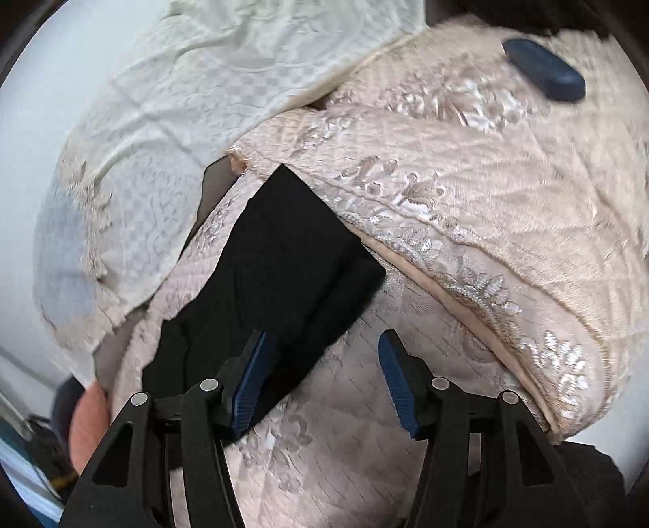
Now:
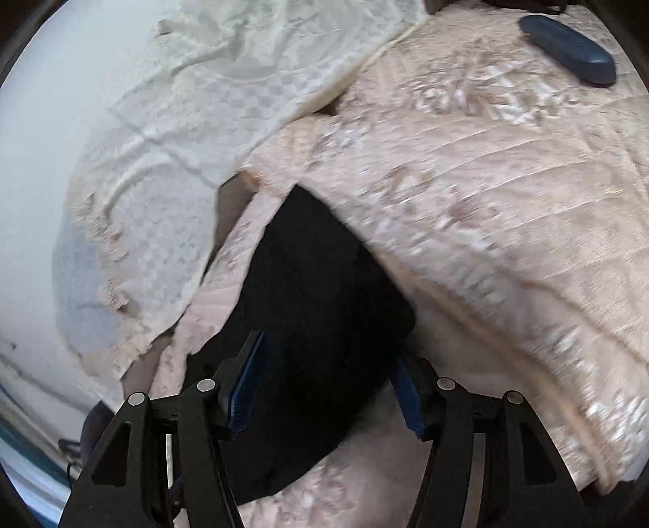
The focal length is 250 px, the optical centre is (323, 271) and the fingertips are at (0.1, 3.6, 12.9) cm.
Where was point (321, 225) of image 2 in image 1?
[303, 202]
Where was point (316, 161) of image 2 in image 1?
[301, 149]
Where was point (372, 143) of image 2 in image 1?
[351, 137]
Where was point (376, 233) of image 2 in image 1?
[345, 207]
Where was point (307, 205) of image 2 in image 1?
[289, 183]
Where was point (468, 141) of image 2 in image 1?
[431, 140]
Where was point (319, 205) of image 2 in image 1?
[299, 184]
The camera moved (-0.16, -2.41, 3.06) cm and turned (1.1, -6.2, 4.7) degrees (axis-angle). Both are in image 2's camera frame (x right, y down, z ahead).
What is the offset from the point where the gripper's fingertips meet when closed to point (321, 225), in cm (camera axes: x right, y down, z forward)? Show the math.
In image 1: (303, 202)
Lens distortion: too large to triangulate
Estimated depth ~ 18.0 cm
Right of the camera = (x - centre x) * depth / focal length = (321 - 323) * 18.0 / 250 = -0.1 cm
Down from the camera = (y - centre y) * depth / focal length = (225 - 271) * 18.0 / 250 = -3.3 cm
Offset = (right, down, depth) - fingertips = (-0.1, -3.3, 18.0) - (0.1, 3.6, 12.9) = (-0.2, -6.9, 5.1) cm
Between the fingers? no
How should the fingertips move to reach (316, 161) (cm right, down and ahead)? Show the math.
In image 1: (301, 149)
Lens distortion: small
Corrected for the turn = (301, 149) rotated by (-1.1, 6.2, -4.7) degrees = (319, 157)
Disparity in y = 157 - 161 = -4 px, too small to triangulate
Estimated depth ~ 30.0 cm
Right of the camera ~ -0.8 cm
Down from the camera ~ -14.2 cm
Offset = (right, down, depth) - fingertips = (-0.8, -14.2, 30.0) - (0.1, 3.6, 12.9) = (-0.9, -17.8, 17.1) cm
Between the fingers? no
